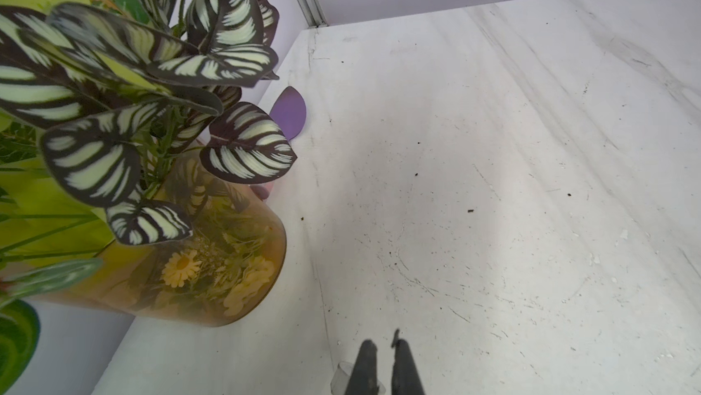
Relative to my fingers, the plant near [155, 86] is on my left.
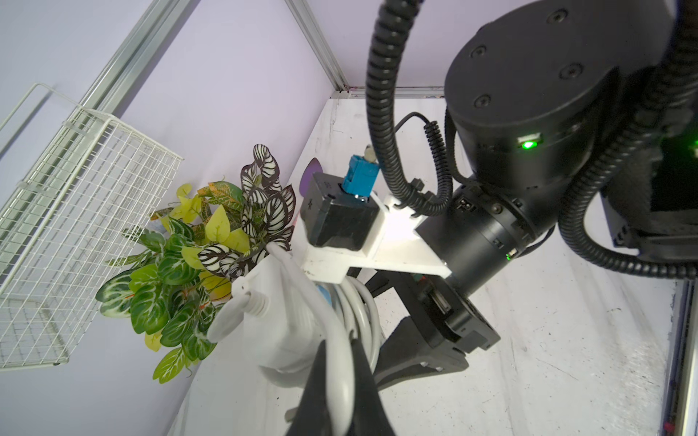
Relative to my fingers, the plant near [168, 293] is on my left.
